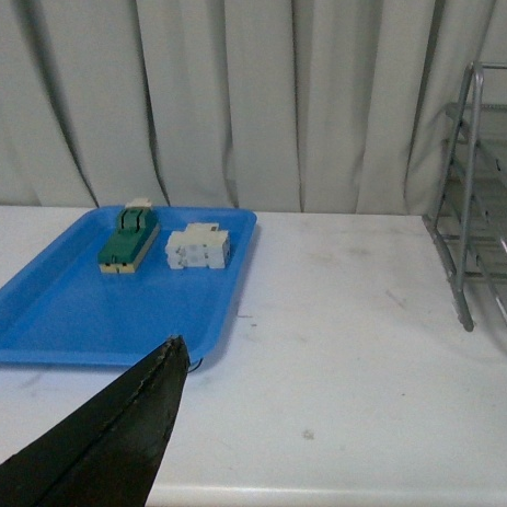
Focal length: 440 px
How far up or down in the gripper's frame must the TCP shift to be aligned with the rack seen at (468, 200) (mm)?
It's 129 millimeters down.
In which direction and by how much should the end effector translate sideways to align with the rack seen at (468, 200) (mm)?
161 millimeters right, approximately.
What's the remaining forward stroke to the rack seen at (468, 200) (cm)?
I'd say 37.8 centimeters.
